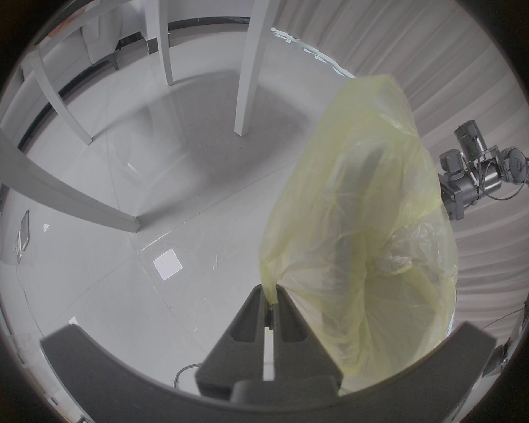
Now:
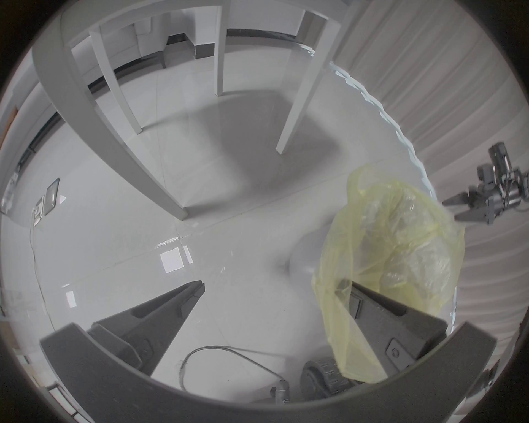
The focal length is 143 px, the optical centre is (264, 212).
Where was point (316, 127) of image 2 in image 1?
[283, 102]
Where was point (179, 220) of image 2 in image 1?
[133, 233]
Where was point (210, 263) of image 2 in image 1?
[173, 277]
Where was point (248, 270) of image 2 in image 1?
[217, 279]
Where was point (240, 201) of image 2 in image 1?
[197, 199]
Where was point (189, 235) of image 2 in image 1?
[145, 248]
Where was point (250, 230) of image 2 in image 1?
[212, 232]
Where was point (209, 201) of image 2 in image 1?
[162, 205]
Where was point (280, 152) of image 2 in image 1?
[240, 133]
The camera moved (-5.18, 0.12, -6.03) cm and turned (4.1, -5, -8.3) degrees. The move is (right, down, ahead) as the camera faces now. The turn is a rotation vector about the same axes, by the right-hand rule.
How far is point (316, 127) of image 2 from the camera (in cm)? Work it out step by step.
Match in image 1: (283, 102)
Lens distortion: too large to triangulate
Depth by eye ~ 50.4 cm
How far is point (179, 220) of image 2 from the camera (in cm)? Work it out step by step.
Match in image 1: (133, 233)
Lens distortion: too large to triangulate
Depth by eye ~ 31.1 cm
